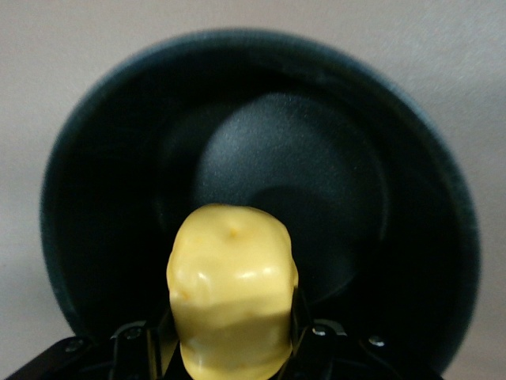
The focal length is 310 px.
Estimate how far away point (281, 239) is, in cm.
15.1
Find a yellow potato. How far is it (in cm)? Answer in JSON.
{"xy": [232, 298], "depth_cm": 13.7}
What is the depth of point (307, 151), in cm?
17.7
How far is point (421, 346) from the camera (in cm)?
12.1
